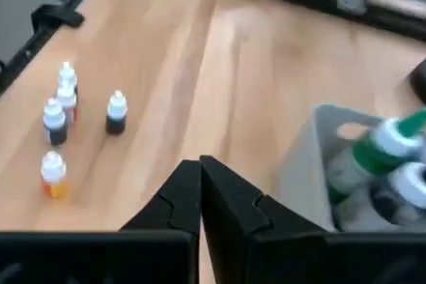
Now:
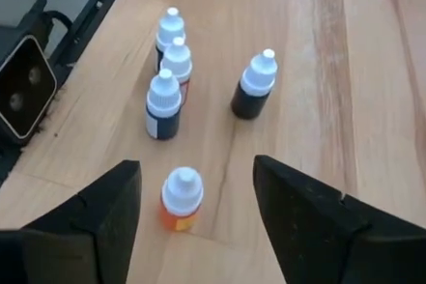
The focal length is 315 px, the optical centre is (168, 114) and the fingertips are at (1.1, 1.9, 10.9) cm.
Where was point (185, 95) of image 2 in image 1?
[74, 117]
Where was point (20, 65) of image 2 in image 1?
out of view
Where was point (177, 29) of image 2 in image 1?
[69, 76]
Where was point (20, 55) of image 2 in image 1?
out of view
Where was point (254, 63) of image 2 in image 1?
[112, 98]
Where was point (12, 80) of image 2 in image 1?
out of view
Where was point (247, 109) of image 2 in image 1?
[111, 128]
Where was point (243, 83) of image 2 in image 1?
[108, 111]
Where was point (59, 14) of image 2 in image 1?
out of view
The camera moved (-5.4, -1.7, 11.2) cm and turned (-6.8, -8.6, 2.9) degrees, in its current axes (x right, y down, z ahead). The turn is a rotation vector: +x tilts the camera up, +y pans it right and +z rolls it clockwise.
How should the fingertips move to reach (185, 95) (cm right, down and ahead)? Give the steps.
Same point in image 1: (74, 117)
Lens distortion: small
With the camera's turn undone = (74, 117) rotated by (6.8, 8.6, -2.9) degrees = (123, 83)
Disparity in x = 123 − 185 = -62 px
Pixels from centre = 123 − 168 = -45 px
Depth = (focal length × move right − pixels from centre × move ahead) ÷ disparity = (315 × (-5.4) − (-45) × 11.2) ÷ (-62) = (-1701 − (-504)) ÷ (-62) = -1197 ÷ (-62) = 19.3 cm
Right of the camera = (x − centre x) × depth ÷ focal length = (185 − 168) × 19.3 ÷ 315 = 1.0 cm
Down from the camera = (y − centre y) × depth ÷ focal length = (95 − 114) × 19.3 ÷ 315 = -1.2 cm
Offset = (right, down, depth) − fingertips = (1.0, -1.2, 19.3) − (1.1, 1.9, 10.9) = (-0.1, -3.1, 8.4) cm
Between the fingers? no
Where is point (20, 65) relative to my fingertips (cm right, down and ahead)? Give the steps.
Same point in image 1: out of view, so can't triangulate
Depth ≈ 15.5 cm
Right of the camera = (x − centre x) × depth ÷ focal length = (20 − 168) × 15.5 ÷ 315 = -7.3 cm
Down from the camera = (y − centre y) × depth ÷ focal length = (65 − 114) × 15.5 ÷ 315 = -2.4 cm
Offset = (right, down, depth) − fingertips = (-7.3, -2.4, 15.5) − (1.1, 1.9, 10.9) = (-8.4, -4.3, 4.6) cm
Between the fingers? no
